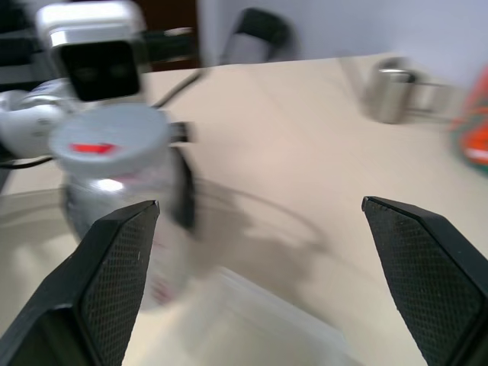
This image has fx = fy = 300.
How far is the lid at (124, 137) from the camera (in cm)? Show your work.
True size ≈ 5.6 cm
Edges: (53, 153), (169, 127)
Apparent size = √((169 − 53)² + (153 − 127)²) = 119 px
Depth = focal length × true size ÷ apparent size = 300 × 5.6 ÷ 119 = 14.1 cm
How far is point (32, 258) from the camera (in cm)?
30.0
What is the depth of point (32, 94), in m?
0.25
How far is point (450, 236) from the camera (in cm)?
6.8
